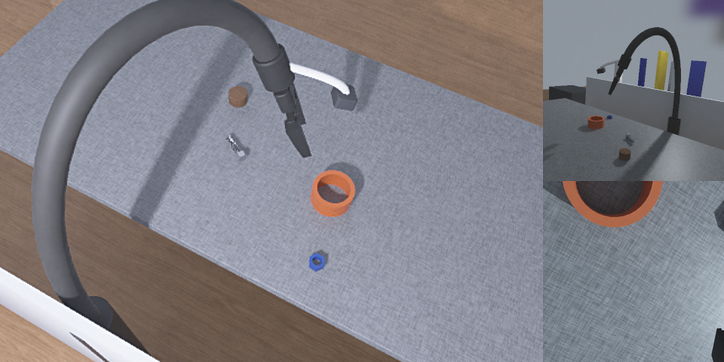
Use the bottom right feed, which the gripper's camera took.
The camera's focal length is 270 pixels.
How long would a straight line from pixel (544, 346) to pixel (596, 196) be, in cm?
19.4cm
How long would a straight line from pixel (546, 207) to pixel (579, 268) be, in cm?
7.7cm
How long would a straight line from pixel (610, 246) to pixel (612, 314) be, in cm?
8.7cm
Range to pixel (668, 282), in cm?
34.7cm
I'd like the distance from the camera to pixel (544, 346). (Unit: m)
0.343m
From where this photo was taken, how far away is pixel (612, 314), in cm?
34.6cm
